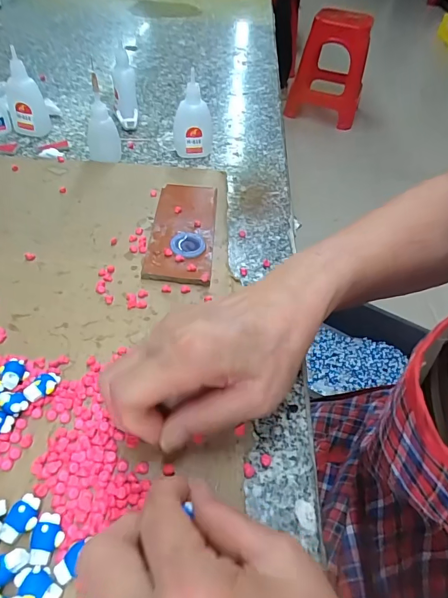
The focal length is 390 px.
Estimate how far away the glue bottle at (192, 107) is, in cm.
44.7
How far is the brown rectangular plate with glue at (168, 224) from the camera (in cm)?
37.1
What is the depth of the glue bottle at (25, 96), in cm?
45.4
